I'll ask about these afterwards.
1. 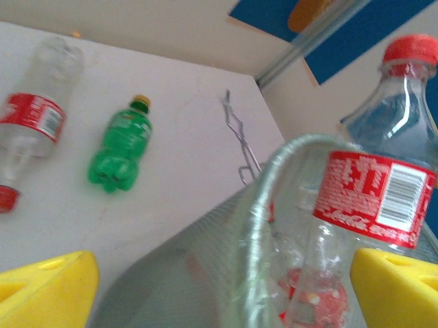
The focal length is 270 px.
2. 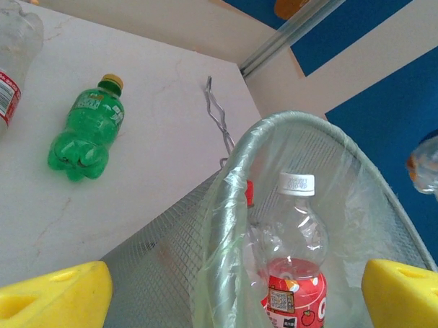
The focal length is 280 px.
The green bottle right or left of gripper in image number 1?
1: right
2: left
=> 2
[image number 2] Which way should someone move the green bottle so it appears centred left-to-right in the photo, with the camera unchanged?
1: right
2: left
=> 1
